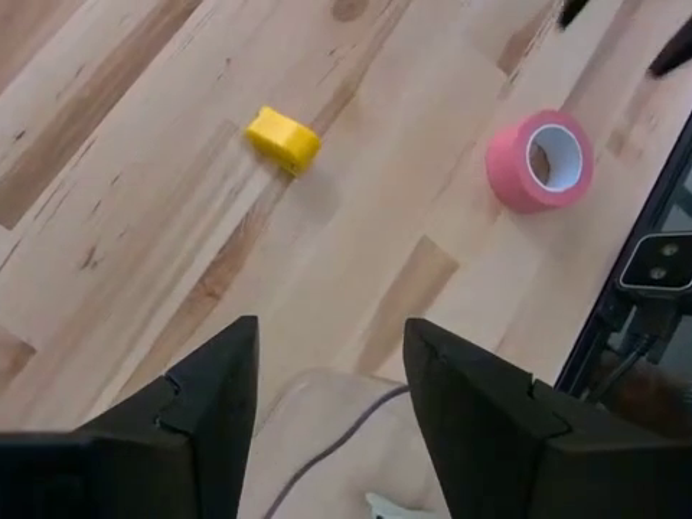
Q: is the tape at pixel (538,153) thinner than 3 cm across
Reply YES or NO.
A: NO
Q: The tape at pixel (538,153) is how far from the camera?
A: roughly 12.2 in
